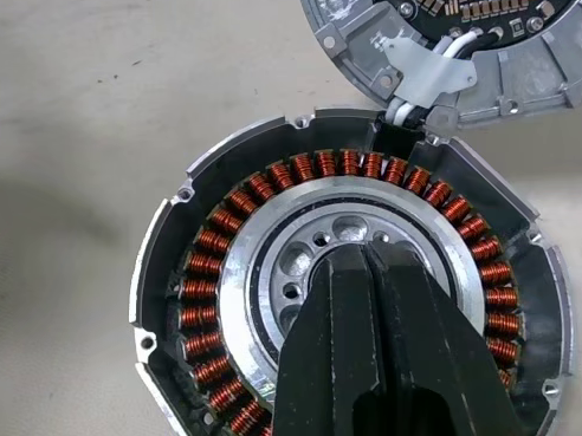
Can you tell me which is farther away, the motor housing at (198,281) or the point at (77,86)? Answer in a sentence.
Of the motor housing at (198,281) and the point at (77,86), the camera is farther from the point at (77,86).
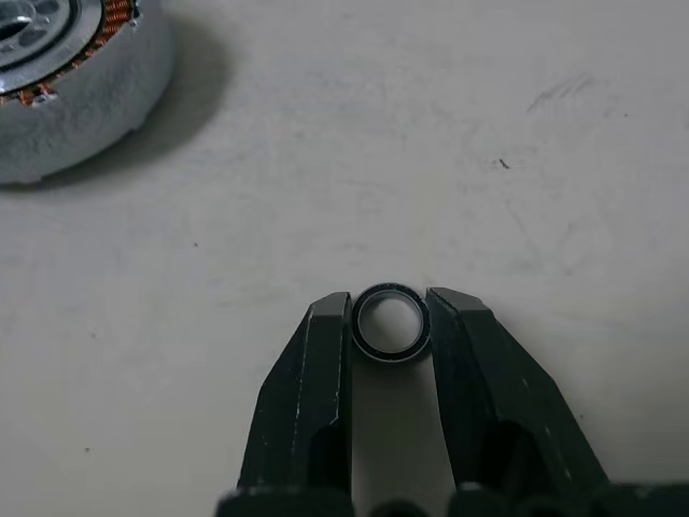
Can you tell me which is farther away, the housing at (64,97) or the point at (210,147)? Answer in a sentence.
Of the housing at (64,97) and the point at (210,147), the camera is farther from the point at (210,147).
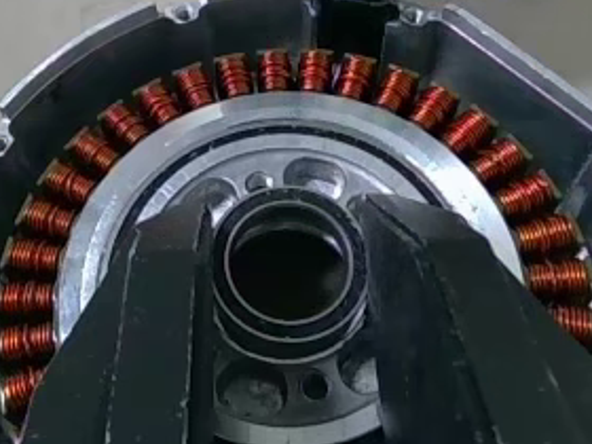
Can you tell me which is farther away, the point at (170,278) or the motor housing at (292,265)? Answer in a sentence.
Of the point at (170,278) and the motor housing at (292,265), the camera is farther from the motor housing at (292,265).
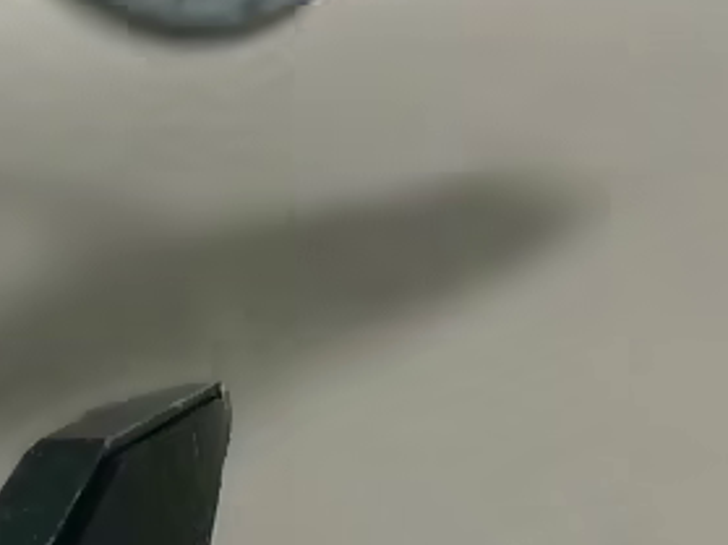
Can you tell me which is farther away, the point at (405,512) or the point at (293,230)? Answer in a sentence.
Of the point at (405,512) and the point at (293,230), the camera is farther from the point at (293,230).
